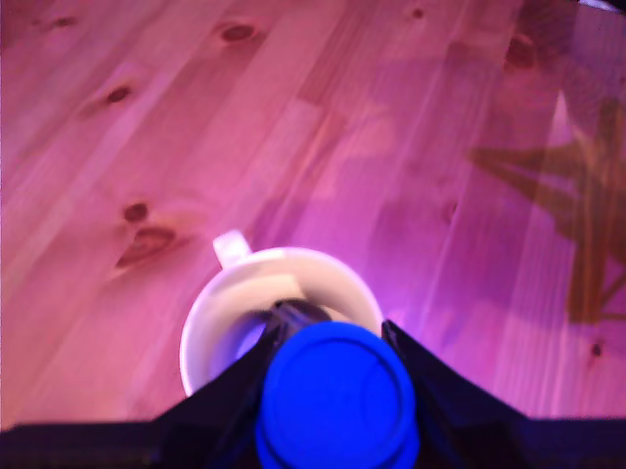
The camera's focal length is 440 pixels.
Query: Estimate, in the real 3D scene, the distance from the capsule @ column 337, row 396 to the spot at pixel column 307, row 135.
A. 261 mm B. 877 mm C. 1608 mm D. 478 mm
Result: A. 261 mm
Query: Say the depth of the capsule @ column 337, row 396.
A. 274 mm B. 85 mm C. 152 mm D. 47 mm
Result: B. 85 mm
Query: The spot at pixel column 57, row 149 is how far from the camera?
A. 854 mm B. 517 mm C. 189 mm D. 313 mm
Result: D. 313 mm
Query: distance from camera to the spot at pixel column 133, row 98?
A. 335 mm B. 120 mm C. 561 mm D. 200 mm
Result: A. 335 mm
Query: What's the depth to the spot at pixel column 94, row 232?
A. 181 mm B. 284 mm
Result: B. 284 mm
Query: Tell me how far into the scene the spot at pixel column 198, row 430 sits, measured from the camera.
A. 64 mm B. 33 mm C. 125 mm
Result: A. 64 mm
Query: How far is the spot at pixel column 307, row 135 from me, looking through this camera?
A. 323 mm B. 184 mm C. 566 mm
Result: A. 323 mm
